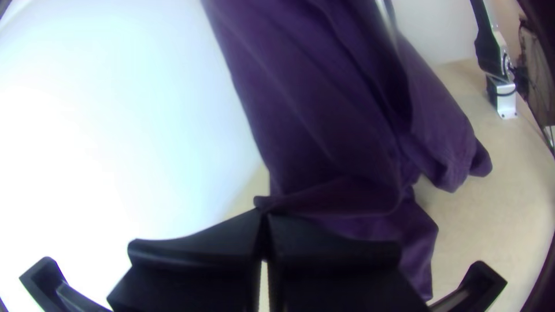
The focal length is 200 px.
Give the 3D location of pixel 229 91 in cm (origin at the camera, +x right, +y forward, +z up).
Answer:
(-12.7, 70.4, 25.6)

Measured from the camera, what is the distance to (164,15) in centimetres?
48.3

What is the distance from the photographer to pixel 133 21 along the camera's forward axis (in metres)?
0.437

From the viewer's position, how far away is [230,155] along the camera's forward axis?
2.241ft

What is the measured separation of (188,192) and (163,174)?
0.095 m

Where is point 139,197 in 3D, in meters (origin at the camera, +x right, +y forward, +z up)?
(-0.344, 0.470, -0.104)

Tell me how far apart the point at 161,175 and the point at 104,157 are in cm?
18.2

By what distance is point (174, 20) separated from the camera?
510mm

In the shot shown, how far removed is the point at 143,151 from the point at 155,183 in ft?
0.319

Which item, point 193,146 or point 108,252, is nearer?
point 108,252

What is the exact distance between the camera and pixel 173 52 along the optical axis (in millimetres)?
562

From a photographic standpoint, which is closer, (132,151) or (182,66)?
(132,151)

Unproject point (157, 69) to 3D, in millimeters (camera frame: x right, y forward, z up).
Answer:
(-340, 529, 292)

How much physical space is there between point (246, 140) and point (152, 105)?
357 mm

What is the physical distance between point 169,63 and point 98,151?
1.184 feet

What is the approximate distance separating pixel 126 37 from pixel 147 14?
0.109 metres

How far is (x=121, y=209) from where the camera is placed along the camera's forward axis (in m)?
0.432

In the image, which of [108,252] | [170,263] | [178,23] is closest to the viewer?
[170,263]

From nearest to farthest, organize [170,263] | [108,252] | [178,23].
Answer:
1. [170,263]
2. [108,252]
3. [178,23]

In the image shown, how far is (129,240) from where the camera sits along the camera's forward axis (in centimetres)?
43.0

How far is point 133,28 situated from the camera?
0.445 m

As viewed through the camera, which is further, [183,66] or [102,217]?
[183,66]

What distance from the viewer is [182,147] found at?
1.882 ft
